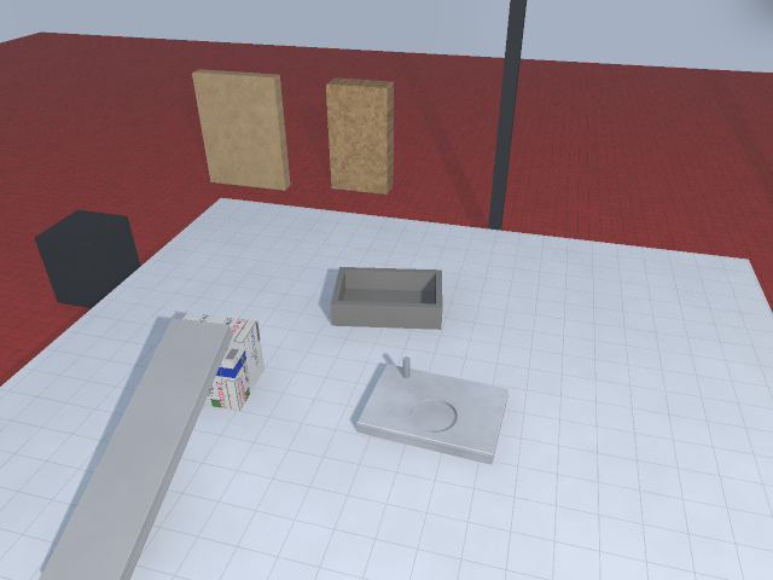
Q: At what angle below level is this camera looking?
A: approximately 33 deg
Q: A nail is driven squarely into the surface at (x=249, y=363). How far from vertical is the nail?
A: approximately 90 deg
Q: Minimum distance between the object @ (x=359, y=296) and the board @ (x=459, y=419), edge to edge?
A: approximately 7 cm
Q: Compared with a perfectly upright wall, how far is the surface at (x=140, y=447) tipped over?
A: approximately 72 deg
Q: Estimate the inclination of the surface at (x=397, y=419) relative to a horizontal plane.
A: approximately 0 deg
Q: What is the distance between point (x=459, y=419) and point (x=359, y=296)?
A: approximately 20 cm
